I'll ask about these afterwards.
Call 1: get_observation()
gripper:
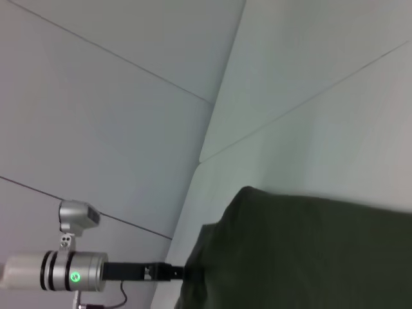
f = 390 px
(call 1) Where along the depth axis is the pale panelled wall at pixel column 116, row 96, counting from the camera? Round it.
1.00 m
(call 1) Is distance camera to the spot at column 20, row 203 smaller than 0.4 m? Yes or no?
No
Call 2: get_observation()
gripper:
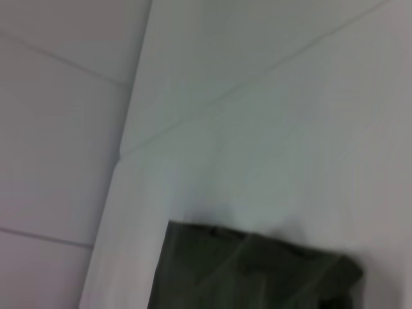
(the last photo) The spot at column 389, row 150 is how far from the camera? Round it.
0.29 m
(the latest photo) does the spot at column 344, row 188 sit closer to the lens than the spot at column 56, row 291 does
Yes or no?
Yes
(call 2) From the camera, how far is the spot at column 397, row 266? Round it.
0.26 m
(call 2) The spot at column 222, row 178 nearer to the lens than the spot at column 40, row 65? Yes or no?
Yes
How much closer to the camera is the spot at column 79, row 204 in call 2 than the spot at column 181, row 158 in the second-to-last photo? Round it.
0.20 m
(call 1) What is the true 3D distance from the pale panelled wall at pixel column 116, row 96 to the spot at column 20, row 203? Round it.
0.34 m
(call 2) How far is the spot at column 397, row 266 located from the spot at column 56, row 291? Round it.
0.70 m
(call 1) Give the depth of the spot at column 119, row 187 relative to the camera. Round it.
0.95 m
